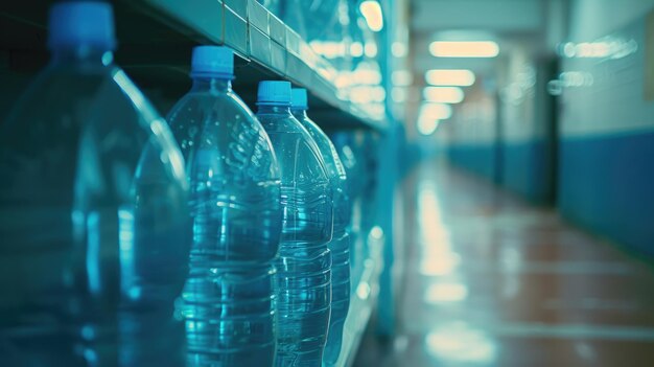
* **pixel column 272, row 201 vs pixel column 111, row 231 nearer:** Pixel column 111, row 231
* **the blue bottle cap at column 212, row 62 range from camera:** 81.4 centimetres
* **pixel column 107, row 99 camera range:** 74.5 centimetres
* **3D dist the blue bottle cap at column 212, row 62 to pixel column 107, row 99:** 9.8 centimetres
